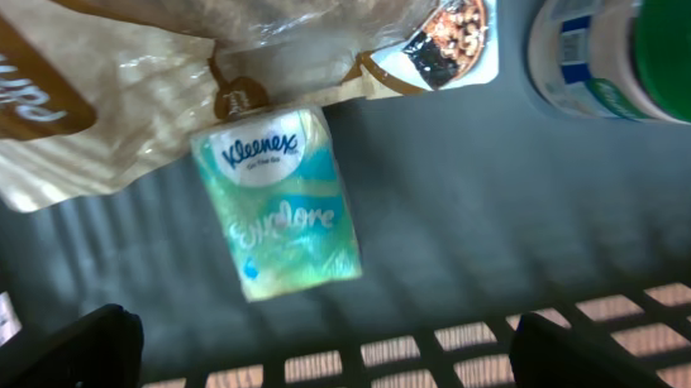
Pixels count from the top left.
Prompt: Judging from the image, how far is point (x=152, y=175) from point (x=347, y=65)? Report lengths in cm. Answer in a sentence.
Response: The segment joining point (x=152, y=175) and point (x=347, y=65) has a length of 10.2cm.

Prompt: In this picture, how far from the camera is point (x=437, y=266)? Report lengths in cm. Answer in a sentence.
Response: Point (x=437, y=266) is at a depth of 21.2cm.

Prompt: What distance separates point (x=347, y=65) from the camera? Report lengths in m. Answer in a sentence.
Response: From where the picture was taken, point (x=347, y=65) is about 0.173m away.

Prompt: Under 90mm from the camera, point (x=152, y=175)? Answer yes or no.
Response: No

